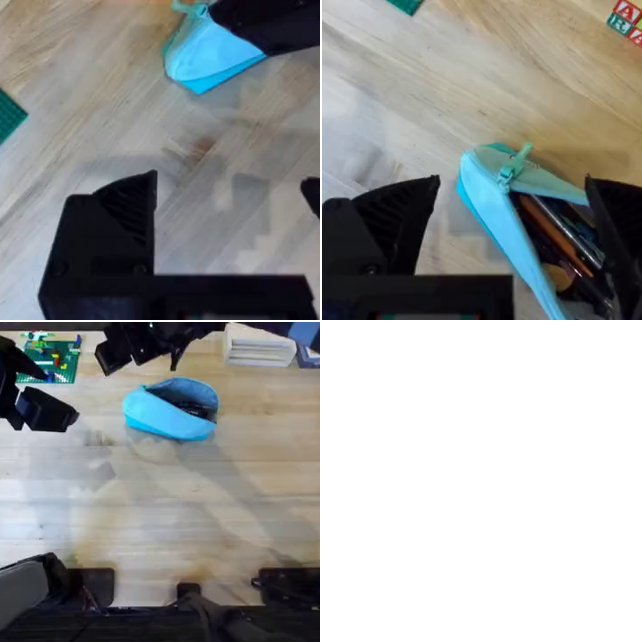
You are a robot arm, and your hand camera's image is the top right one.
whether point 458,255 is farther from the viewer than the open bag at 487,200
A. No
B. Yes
B.
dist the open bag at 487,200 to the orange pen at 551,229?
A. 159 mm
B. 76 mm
B.
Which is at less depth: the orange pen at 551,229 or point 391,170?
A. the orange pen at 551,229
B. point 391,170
A.
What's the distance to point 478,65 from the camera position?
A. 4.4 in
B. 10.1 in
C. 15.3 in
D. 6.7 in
C.
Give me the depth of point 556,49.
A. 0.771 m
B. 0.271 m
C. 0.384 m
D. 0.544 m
C.
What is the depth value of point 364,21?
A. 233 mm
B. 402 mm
B.
